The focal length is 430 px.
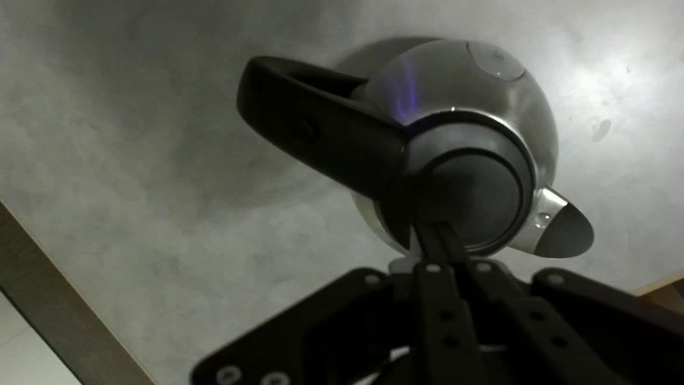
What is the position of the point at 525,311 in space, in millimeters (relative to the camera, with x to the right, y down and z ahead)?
(42, 27, 97)

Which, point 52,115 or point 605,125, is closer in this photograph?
point 605,125

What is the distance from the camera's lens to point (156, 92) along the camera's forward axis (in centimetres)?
49.4

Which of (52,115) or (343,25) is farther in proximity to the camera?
(52,115)

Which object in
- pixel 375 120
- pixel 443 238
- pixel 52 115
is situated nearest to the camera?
pixel 443 238

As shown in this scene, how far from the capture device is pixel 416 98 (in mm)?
233

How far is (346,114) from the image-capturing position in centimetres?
22.2

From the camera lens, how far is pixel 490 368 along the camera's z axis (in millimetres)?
88

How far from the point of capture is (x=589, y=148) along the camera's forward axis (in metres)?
0.41

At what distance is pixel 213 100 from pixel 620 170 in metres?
0.42

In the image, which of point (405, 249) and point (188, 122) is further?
point (188, 122)

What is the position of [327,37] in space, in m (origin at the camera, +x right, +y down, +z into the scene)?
(-0.014, -0.151, 0.427)

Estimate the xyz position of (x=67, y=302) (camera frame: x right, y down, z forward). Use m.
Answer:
(-1.205, 0.485, 1.945)

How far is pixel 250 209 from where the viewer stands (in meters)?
0.51

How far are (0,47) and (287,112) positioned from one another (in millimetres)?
493

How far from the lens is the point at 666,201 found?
40.4 centimetres

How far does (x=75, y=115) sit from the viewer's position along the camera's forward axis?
53.3cm

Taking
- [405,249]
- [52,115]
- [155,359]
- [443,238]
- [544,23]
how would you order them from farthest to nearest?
1. [155,359]
2. [52,115]
3. [544,23]
4. [405,249]
5. [443,238]

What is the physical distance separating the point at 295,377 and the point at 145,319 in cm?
60.2

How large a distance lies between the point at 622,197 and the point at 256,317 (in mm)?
438

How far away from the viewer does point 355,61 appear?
0.43 metres

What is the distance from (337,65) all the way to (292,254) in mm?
222

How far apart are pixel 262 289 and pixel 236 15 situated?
0.32 m
